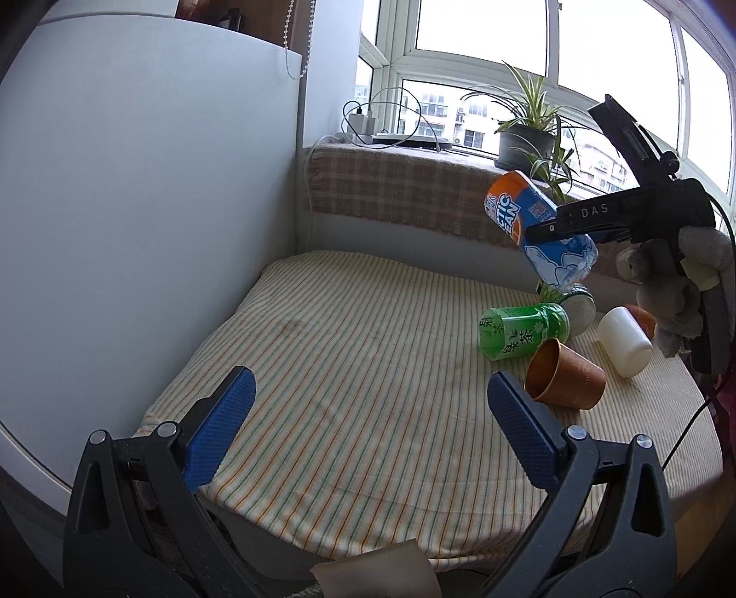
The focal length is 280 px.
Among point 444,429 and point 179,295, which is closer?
point 444,429

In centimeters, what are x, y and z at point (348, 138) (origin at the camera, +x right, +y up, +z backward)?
(-4.8, 36.5, -60.5)

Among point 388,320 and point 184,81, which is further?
point 388,320

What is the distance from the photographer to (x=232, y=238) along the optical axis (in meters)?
0.38

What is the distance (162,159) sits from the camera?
0.706 ft

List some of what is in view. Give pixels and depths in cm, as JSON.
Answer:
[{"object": "green bottle", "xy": [522, 331], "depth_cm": 29.0}, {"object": "brown paper cup", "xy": [563, 376], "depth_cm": 22.2}, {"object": "striped cloth", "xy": [345, 331], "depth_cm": 34.3}]

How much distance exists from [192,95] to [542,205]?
0.40m

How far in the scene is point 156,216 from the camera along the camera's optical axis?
0.23 metres

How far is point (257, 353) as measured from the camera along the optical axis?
292 mm

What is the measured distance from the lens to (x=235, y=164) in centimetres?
34.4

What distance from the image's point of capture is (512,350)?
0.29m

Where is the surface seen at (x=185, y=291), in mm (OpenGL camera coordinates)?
(-231, 0, -302)

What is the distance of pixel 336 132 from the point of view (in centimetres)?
62.3

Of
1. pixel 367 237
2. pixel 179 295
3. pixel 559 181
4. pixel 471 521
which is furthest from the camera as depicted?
pixel 367 237

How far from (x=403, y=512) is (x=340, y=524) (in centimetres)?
4.9

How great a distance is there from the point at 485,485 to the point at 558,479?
180mm

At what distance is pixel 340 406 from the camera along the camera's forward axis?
0.25 m

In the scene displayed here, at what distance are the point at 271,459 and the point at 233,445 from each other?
0.04m
